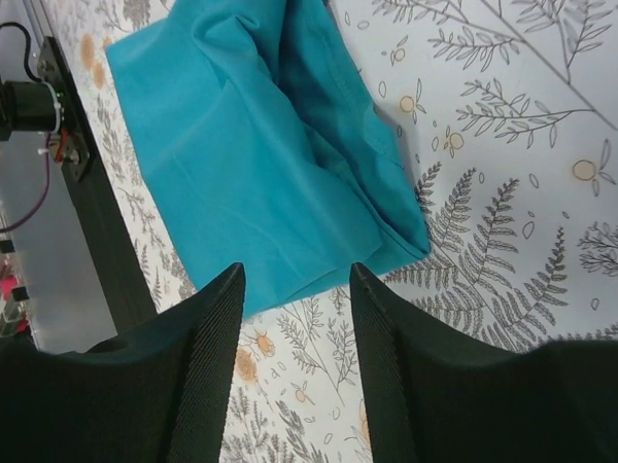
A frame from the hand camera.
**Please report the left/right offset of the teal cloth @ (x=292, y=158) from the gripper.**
left 0.3 centimetres

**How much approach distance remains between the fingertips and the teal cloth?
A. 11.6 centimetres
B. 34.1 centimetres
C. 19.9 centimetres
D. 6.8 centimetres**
D

